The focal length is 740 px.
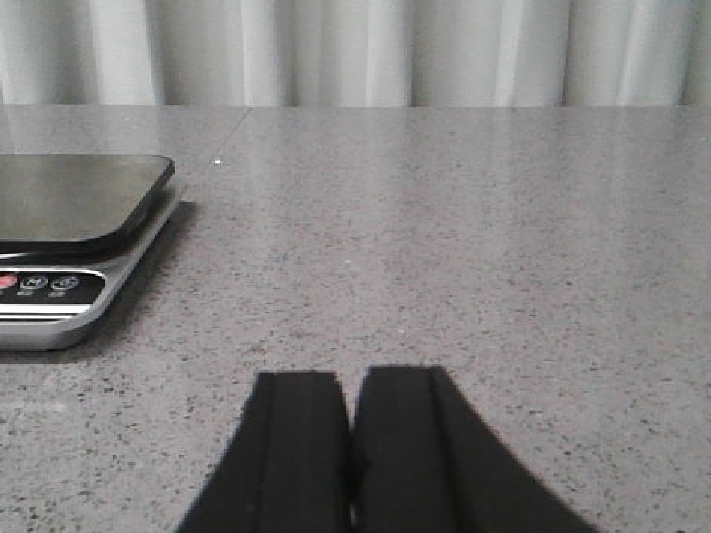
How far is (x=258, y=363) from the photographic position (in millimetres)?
323

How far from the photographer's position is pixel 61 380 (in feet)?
1.023

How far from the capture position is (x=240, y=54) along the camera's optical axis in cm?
78.1

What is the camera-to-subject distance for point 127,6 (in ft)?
2.456

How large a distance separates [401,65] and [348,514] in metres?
0.735

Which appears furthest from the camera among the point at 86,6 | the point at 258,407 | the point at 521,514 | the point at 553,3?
the point at 86,6

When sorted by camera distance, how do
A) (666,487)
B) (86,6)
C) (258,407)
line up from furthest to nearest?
(86,6), (666,487), (258,407)

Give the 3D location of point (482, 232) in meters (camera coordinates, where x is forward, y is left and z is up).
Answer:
(0.454, -0.078, 0.021)

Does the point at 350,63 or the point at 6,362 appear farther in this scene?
the point at 350,63

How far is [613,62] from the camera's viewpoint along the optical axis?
0.753 metres

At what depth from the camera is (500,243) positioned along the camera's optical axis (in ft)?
1.445

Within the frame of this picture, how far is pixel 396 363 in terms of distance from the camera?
0.322 meters

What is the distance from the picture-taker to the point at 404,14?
75.0 centimetres

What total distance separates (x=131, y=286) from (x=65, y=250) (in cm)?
4.2

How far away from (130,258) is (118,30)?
482 mm

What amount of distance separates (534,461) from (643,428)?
49 mm

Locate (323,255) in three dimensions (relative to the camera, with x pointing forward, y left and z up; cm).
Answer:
(42.4, 1.9, 0.6)

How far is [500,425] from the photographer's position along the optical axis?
0.288 metres

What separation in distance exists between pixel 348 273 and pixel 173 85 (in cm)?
49.3

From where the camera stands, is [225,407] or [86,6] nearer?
[225,407]

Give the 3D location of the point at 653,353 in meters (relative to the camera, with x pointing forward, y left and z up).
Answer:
(0.335, -0.130, -0.038)

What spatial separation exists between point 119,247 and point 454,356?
17.7 cm

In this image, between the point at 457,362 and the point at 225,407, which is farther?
the point at 457,362
